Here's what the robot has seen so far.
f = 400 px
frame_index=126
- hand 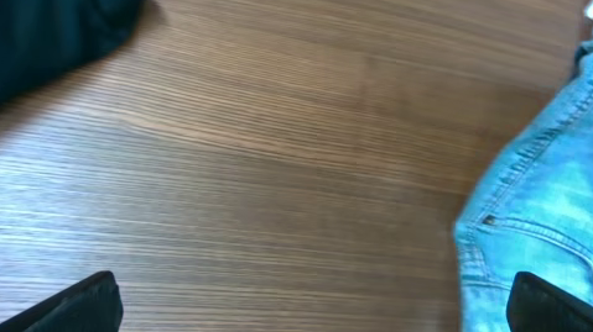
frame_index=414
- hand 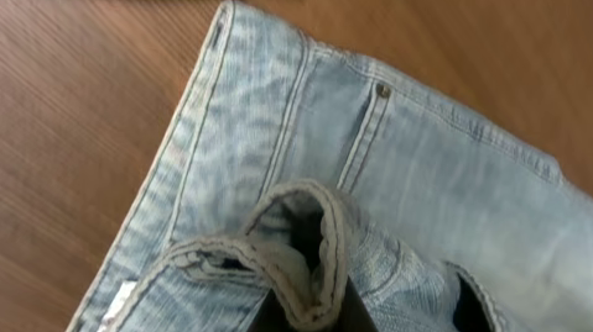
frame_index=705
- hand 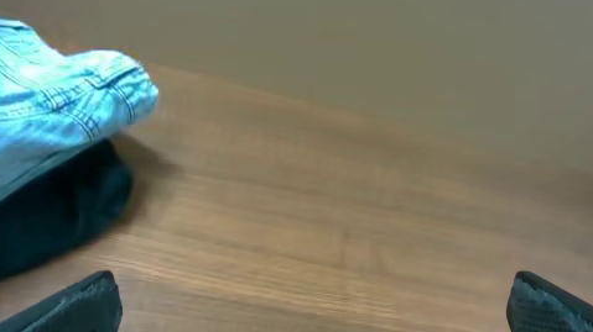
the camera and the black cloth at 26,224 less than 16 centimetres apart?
nope
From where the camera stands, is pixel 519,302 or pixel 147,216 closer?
pixel 519,302
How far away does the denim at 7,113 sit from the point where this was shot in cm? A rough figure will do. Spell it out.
twenty-six centimetres
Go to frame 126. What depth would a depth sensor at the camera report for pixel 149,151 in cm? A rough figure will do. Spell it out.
twenty-six centimetres
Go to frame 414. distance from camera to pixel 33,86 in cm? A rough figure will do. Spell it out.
seventeen centimetres
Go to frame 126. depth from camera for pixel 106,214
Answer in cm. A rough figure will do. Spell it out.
twenty-five centimetres
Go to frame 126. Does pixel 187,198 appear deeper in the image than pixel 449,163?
nope
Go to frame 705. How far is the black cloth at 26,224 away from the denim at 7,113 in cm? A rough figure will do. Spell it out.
seven centimetres
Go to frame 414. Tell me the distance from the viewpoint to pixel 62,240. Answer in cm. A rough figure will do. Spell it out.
eighteen centimetres
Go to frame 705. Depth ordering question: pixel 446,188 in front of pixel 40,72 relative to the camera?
nope
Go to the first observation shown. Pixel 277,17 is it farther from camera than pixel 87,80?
yep
